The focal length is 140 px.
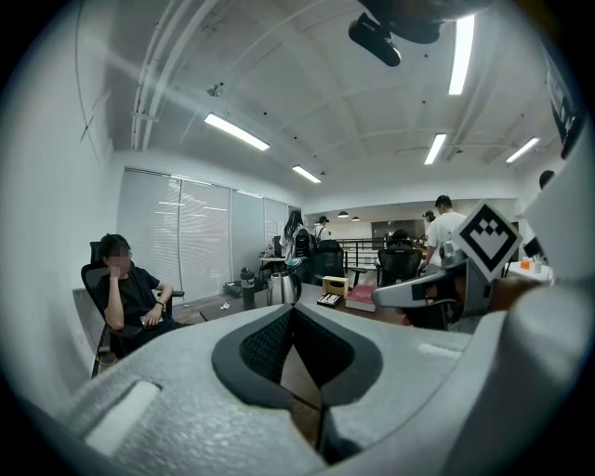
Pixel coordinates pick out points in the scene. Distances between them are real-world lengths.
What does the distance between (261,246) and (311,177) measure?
7.777 feet

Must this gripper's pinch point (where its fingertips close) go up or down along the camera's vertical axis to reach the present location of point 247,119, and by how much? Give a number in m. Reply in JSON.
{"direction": "up", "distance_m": 2.476}

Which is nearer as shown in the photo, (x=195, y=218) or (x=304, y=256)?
(x=304, y=256)

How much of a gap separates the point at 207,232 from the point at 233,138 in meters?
2.245

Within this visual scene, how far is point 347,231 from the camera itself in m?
5.098

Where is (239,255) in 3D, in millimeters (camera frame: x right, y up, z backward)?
(-1325, -426, -3220)

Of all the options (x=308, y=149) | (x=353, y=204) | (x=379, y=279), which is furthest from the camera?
(x=353, y=204)

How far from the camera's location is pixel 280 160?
3.837 meters

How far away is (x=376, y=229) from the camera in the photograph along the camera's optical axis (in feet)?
15.119

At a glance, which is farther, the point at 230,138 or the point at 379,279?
the point at 230,138

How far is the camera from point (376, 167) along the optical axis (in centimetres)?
376.9

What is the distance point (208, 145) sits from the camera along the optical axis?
247.7 cm

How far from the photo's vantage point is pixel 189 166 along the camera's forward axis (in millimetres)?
2236

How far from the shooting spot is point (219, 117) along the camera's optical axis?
148.3cm

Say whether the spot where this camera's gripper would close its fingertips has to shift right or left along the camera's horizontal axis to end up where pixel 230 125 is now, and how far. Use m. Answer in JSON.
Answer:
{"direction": "left", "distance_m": 0.970}

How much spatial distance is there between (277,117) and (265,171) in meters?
1.618

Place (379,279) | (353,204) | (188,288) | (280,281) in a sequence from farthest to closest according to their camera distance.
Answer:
1. (353,204)
2. (188,288)
3. (379,279)
4. (280,281)

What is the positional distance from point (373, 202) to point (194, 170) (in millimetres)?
4776

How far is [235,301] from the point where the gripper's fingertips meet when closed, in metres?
0.877

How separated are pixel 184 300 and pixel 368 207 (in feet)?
17.725

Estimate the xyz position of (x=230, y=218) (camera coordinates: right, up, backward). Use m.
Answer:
(-1.483, 0.428, -3.042)

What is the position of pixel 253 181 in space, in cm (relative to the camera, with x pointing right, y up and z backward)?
(-112.4, 152.0, -358.5)

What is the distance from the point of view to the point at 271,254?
3117 millimetres

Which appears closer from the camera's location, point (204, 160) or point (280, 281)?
point (280, 281)

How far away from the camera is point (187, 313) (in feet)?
5.954

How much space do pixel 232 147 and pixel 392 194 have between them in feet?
15.064

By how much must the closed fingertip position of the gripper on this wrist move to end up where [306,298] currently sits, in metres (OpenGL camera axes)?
(0.068, -0.346, -0.756)
